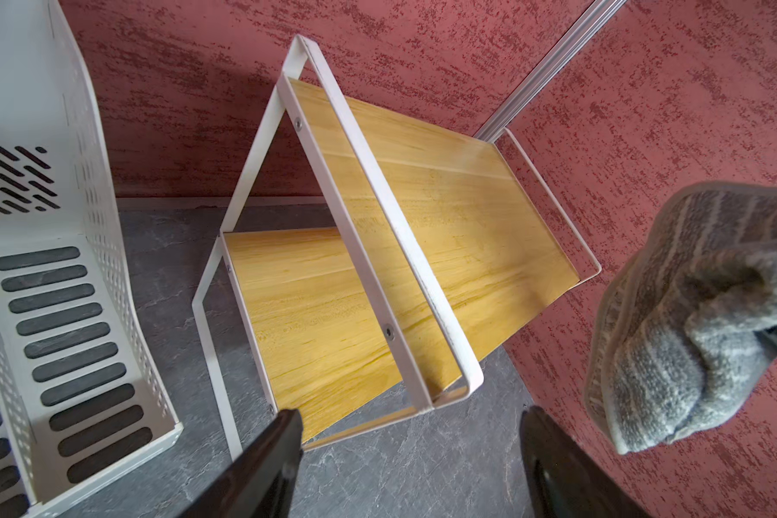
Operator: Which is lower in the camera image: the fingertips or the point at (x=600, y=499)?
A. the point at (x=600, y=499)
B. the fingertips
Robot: A
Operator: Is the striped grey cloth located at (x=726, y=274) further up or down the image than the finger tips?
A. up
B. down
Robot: A
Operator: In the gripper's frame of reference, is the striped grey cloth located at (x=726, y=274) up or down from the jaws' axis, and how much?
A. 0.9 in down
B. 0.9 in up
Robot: B
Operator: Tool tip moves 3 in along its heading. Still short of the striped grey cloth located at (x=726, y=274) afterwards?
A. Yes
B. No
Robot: B
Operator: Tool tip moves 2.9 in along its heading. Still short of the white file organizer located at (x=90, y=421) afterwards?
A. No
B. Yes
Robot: B
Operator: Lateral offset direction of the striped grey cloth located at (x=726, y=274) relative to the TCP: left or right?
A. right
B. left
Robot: A
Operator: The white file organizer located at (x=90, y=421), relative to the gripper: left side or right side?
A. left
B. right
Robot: A
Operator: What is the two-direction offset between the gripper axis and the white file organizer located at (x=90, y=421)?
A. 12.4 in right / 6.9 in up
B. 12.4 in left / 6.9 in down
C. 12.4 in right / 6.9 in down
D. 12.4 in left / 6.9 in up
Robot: B
